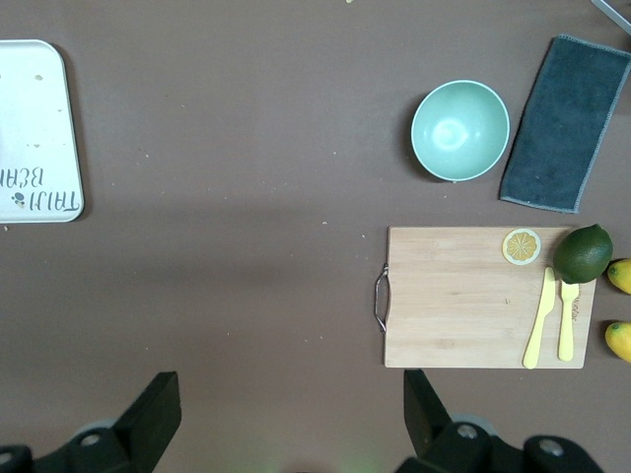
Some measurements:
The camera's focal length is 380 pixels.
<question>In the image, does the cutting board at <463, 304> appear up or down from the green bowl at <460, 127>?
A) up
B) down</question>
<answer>B)</answer>
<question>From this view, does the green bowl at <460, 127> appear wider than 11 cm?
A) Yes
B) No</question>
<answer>A)</answer>
